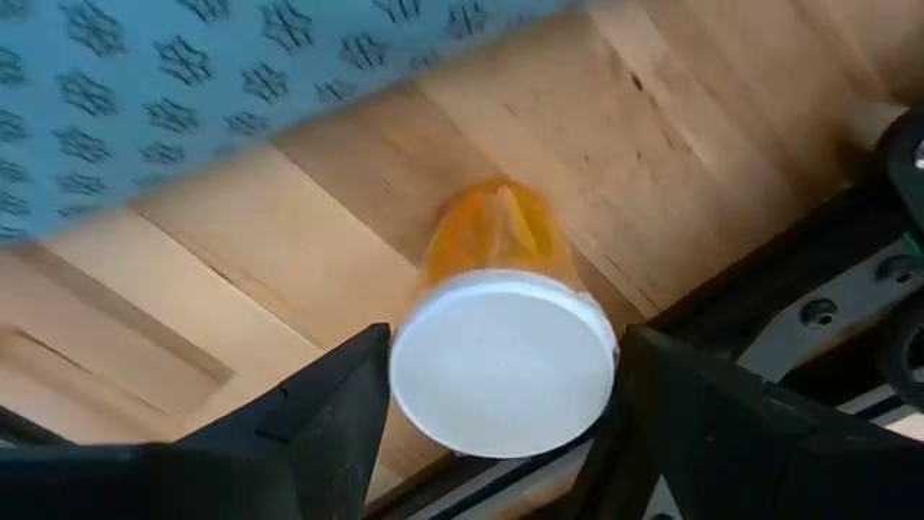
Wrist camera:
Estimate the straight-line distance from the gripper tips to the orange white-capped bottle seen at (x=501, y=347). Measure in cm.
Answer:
1.7 centimetres
